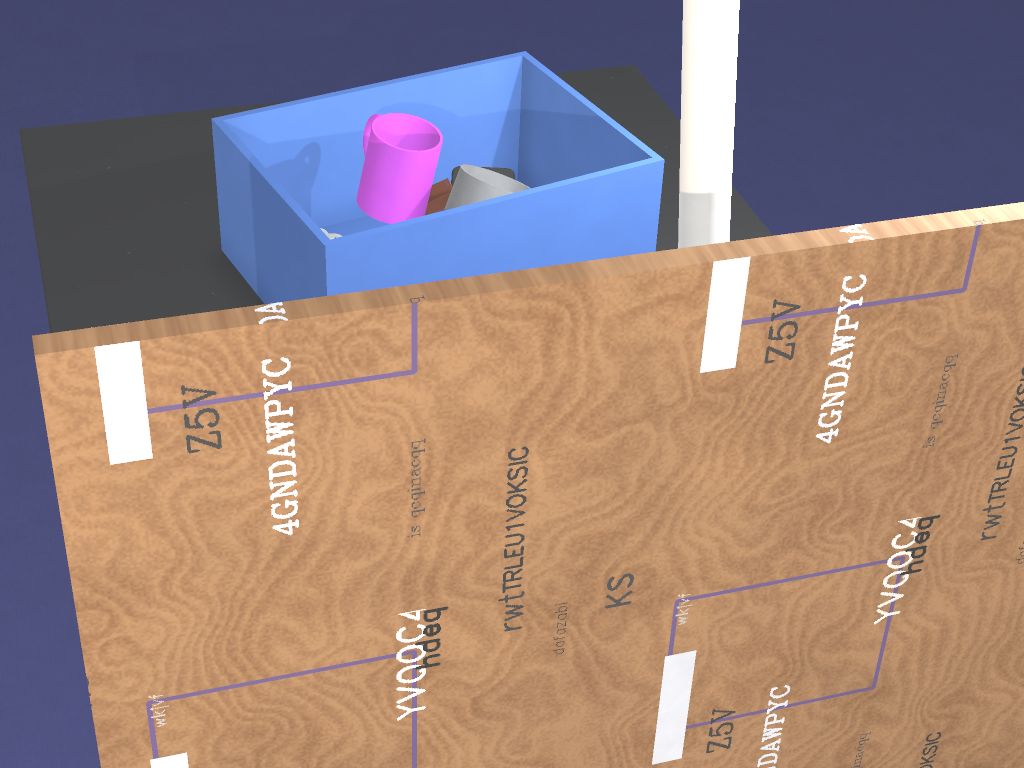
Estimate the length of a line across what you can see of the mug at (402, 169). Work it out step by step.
Actual span ≈ 7.7 cm
Opposite edges: (364, 161), (433, 176)
Apparent span = √((433 − 364)² + (176 − 161)²) = 71 px
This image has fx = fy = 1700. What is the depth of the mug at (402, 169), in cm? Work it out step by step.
Depth = focal length × actual span ÷ apparent span = 1700 × 7.7 ÷ 71 = 184.4 cm
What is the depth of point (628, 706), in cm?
129.4
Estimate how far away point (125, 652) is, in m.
1.112
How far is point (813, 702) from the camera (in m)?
1.360
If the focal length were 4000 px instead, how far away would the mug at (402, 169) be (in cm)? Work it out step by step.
Depth = focal length × actual span ÷ apparent span = 4000 × 7.7 ÷ 71 = 433.8 cm
